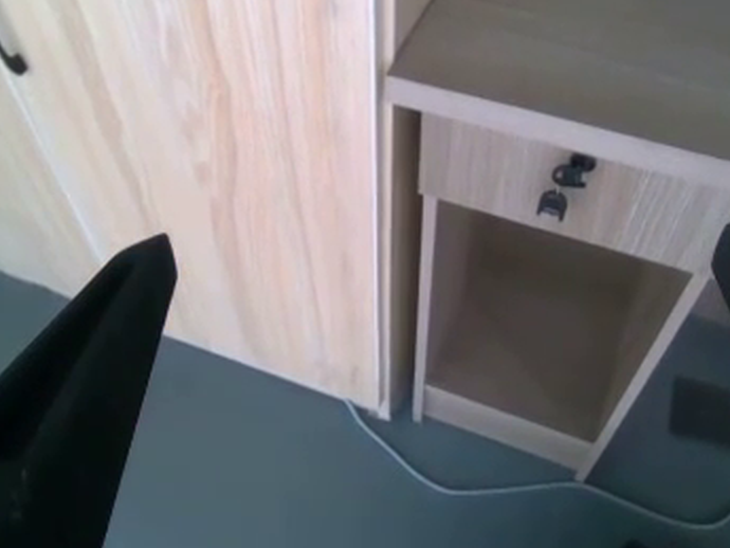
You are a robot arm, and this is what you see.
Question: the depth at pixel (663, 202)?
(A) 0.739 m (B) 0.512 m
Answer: (B)

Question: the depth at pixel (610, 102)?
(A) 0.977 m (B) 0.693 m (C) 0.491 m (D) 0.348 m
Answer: (C)

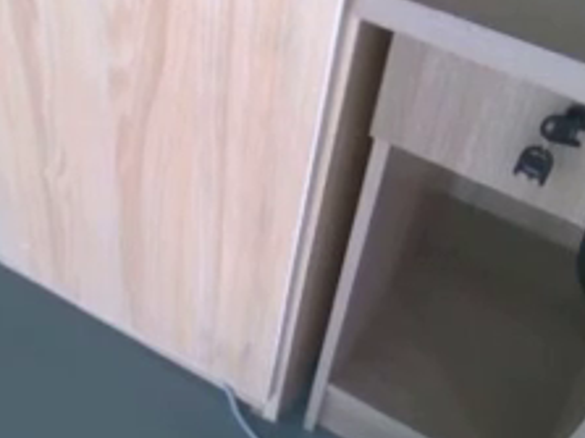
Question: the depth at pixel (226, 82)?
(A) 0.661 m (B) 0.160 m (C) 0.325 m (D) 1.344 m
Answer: (A)

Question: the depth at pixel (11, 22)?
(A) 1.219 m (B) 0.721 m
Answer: (B)

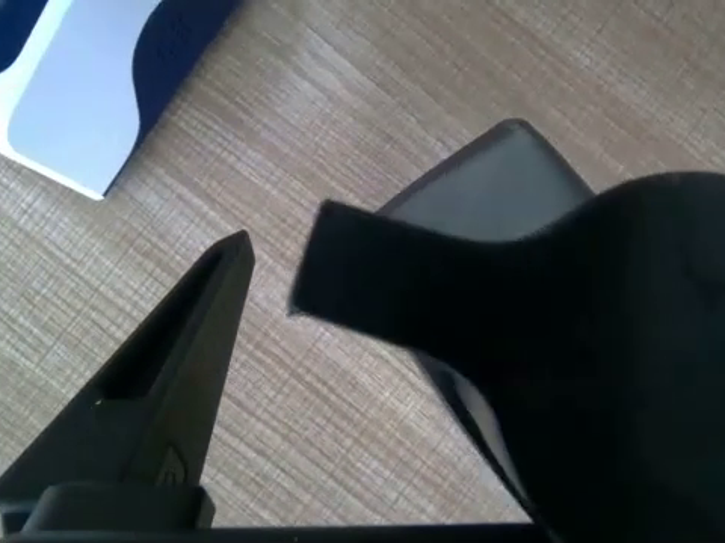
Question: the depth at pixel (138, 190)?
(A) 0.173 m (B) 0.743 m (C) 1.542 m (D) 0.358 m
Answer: (A)

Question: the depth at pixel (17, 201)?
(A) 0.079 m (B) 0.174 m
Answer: (B)

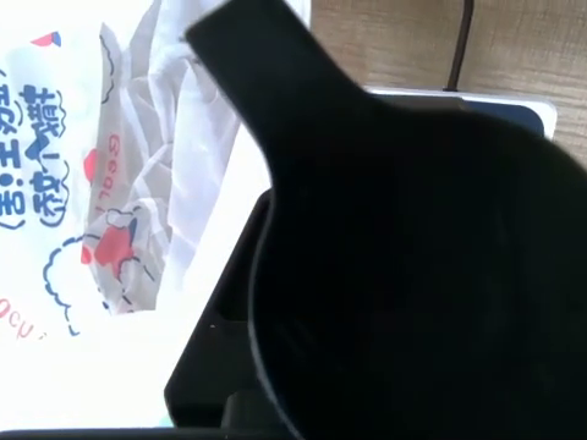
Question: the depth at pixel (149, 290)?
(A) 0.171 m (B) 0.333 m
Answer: (B)

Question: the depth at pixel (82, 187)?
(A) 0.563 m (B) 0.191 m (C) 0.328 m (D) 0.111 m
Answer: (C)

